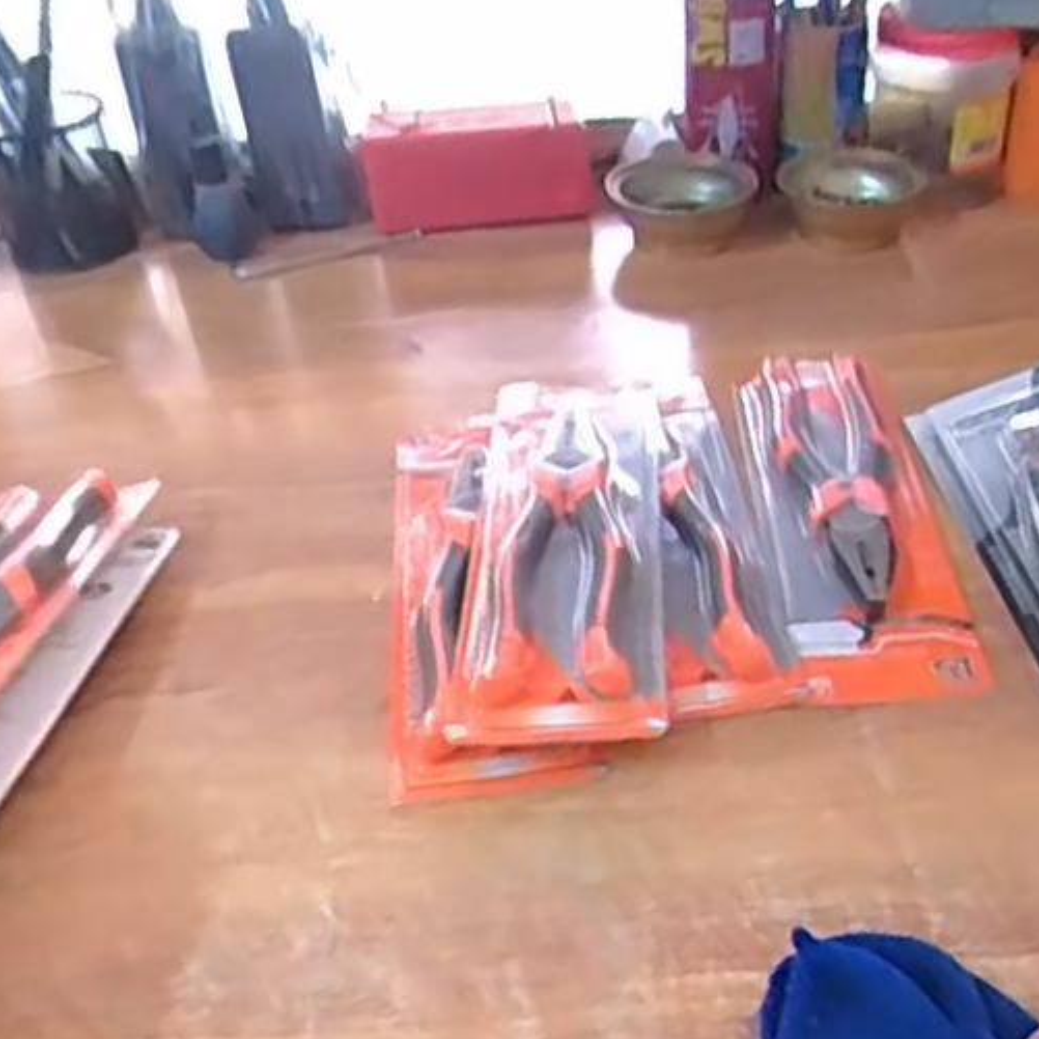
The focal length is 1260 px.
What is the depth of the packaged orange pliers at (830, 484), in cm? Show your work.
Edges: (828, 356), (898, 702)
Actual size across the line of sight ≈ 17.0 cm
Size in the image = √((898 - 828)² + (702 - 356)²) = 353 px
Distance = focal length × actual size / size in the image = 1260 × 17.0 / 353 = 60.7 cm
